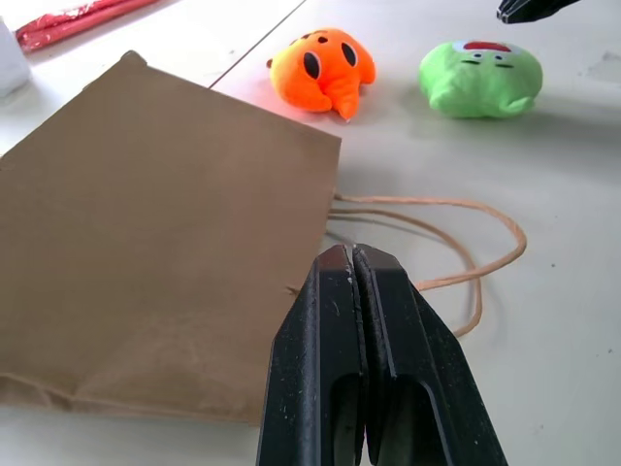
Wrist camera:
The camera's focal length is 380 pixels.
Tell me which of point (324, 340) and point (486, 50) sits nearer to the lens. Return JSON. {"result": "point (324, 340)"}
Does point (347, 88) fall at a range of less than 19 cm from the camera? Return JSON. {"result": false}
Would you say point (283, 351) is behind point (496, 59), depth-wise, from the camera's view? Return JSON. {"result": false}
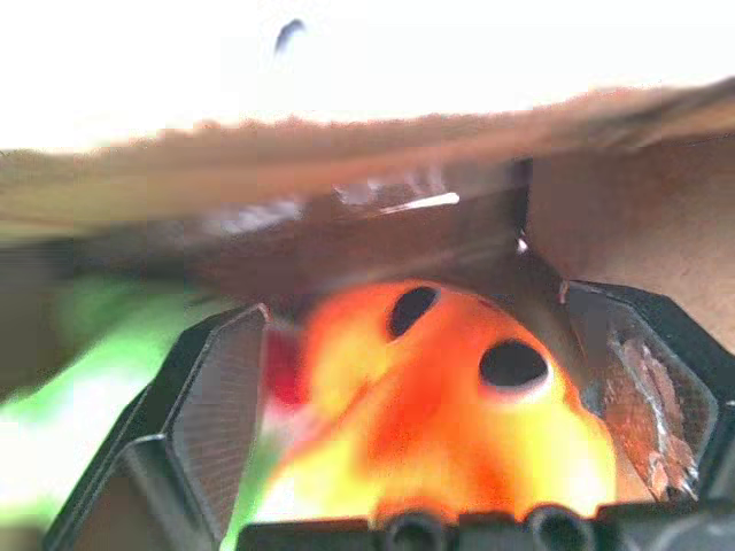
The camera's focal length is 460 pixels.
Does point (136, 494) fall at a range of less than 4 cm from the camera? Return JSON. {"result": false}
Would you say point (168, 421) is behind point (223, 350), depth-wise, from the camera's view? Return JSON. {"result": false}
